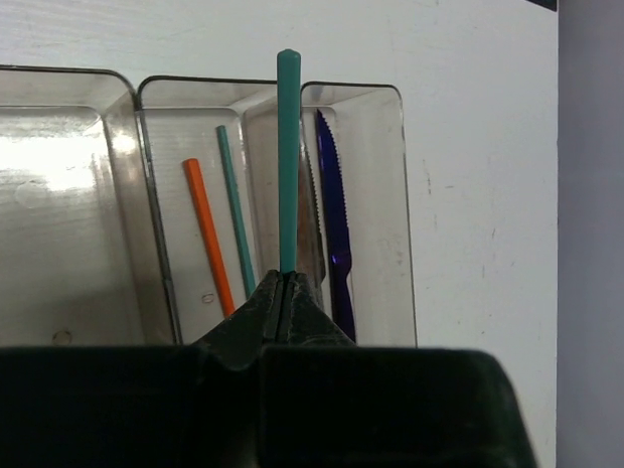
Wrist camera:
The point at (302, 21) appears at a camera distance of 26.5 centimetres.
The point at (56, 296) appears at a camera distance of 18.8 centimetres.
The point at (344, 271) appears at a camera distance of 29.9 centimetres.
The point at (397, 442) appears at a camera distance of 3.0 centimetres.
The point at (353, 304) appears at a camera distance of 31.4 centimetres.
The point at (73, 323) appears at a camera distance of 19.4 centimetres.
